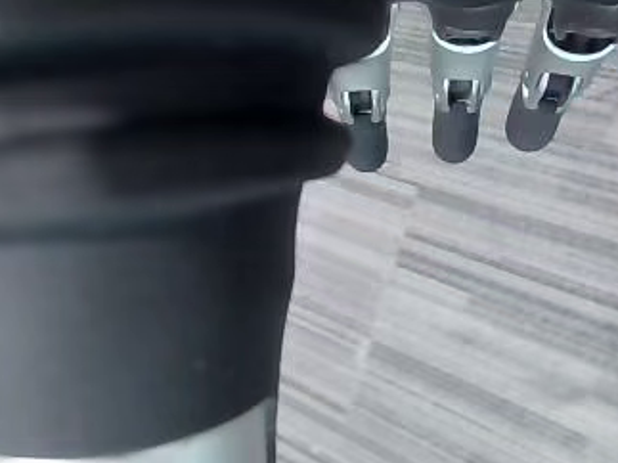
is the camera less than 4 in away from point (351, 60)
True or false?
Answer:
True.
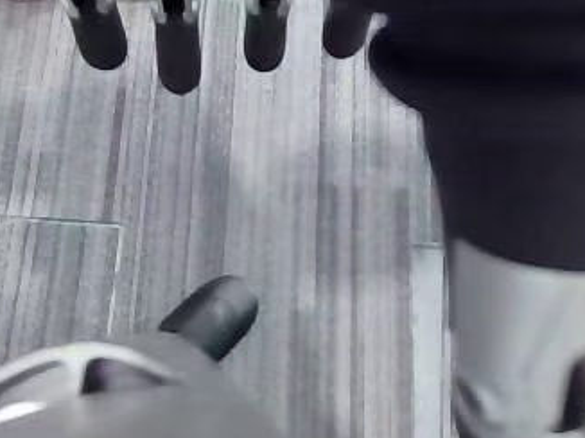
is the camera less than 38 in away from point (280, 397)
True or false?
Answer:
True.
